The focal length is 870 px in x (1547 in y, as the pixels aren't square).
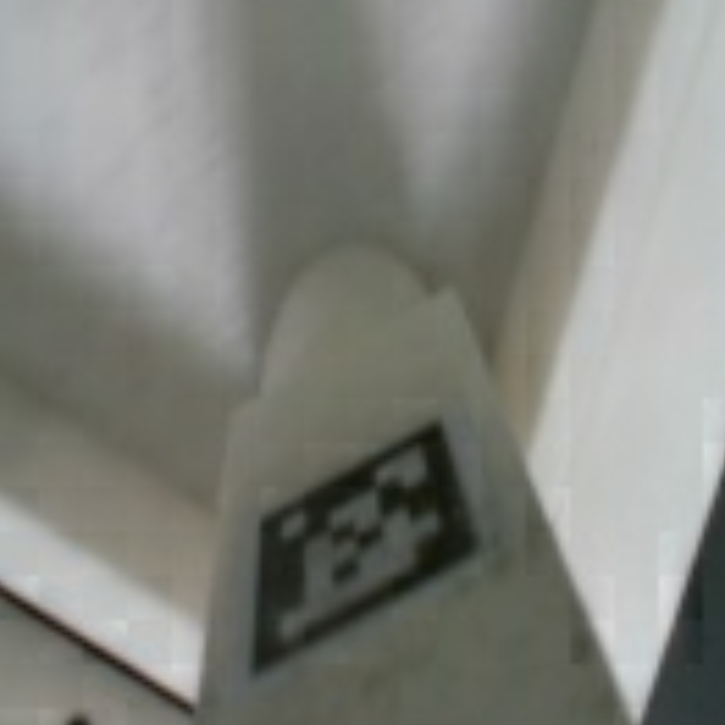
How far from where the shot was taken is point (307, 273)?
0.451 ft

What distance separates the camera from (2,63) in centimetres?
12.9

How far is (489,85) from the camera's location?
13.9 centimetres

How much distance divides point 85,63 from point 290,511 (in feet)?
0.204

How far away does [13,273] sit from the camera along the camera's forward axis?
0.132 m

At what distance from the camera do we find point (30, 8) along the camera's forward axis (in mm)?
129

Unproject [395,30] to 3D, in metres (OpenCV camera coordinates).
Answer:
(0.005, -0.029, 0.136)

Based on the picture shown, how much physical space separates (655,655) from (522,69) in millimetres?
54

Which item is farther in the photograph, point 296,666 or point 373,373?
point 373,373

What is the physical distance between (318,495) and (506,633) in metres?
0.029

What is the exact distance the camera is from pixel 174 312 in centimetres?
13.7

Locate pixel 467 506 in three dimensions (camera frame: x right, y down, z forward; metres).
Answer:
(0.010, 0.007, 0.081)

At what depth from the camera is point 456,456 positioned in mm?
87

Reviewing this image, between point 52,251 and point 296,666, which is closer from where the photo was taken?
point 296,666

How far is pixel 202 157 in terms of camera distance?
0.135 metres

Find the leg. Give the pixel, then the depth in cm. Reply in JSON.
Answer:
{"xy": [395, 567], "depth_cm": 7.8}

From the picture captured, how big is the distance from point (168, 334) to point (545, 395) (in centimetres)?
5.8

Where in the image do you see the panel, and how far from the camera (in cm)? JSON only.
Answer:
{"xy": [63, 69], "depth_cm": 13.1}

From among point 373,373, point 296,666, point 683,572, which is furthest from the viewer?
point 683,572
